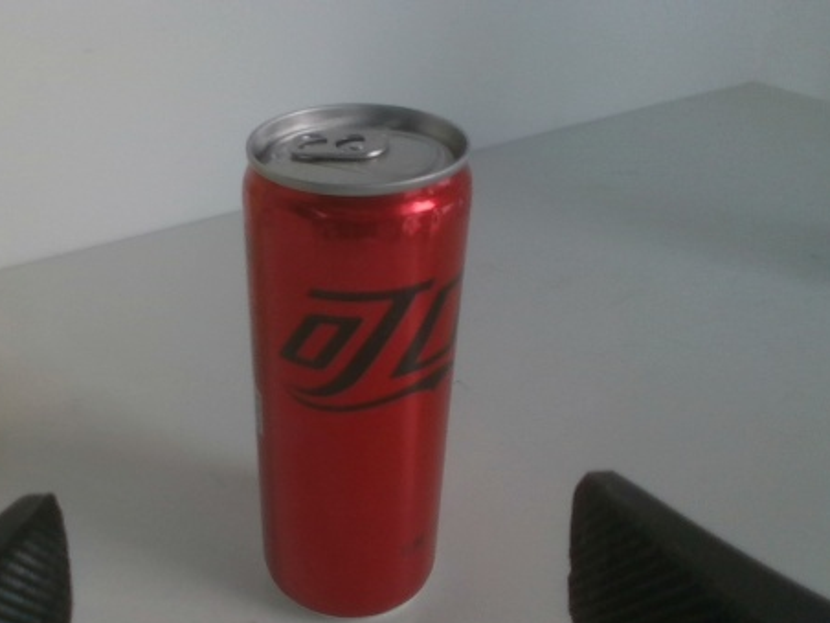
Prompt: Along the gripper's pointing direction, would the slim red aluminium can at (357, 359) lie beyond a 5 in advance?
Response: No

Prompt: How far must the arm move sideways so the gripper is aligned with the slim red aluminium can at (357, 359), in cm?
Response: Right: 1.0 cm

